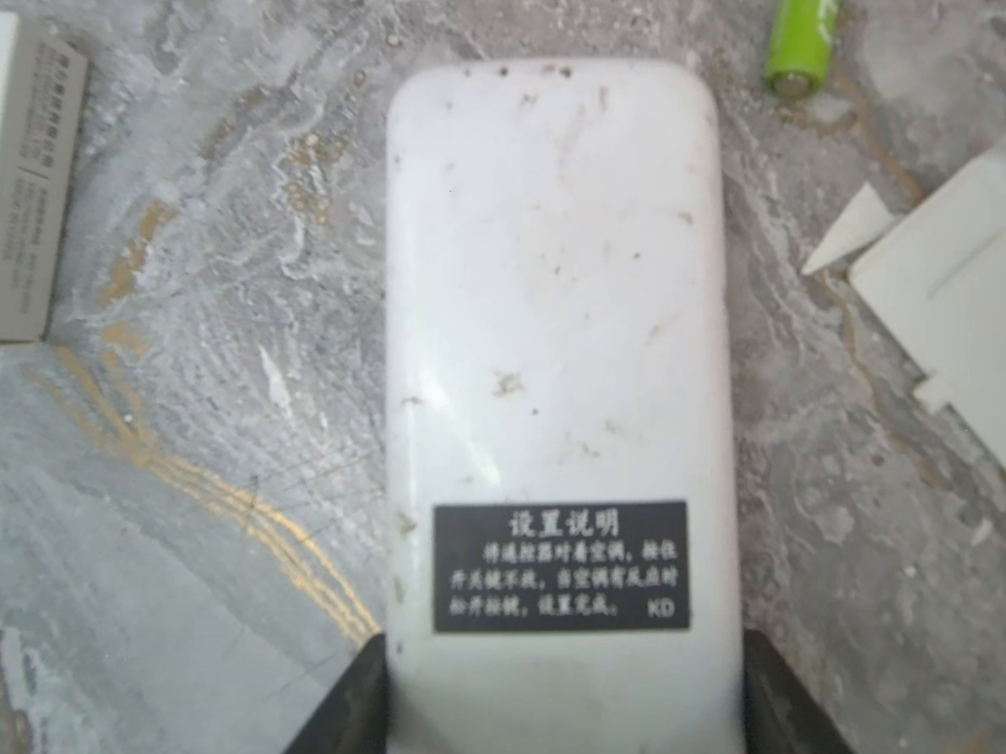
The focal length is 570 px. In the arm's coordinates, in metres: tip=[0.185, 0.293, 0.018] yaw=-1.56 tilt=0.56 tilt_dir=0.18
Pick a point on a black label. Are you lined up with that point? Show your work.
Black label: at (536, 568)
Going straight down, the gripper lands at: (555, 666)
Offset right in the image ≈ -0.001 m
Offset up in the image ≈ 0.019 m
Image right, in the arm's axes = (cos(yaw), sin(yaw)) = (cos(-1.56), sin(-1.56)) = (0.011, -1.000)
Image up, in the arm's axes = (-sin(yaw), cos(yaw)) = (1.000, 0.011)
Move = offset right × image right + offset up × image up = -0.001 × (0.011, -1.000) + 0.019 × (1.000, 0.011) = (0.019, 0.001) m
Target = tip + move = (0.185, 0.293) + (0.019, 0.001) = (0.204, 0.294) m
Length of the move = √(0.019² + 0.001²) = 0.019 m
Lined up (within 0.02 m)? 0.019 < 0.02, so yes
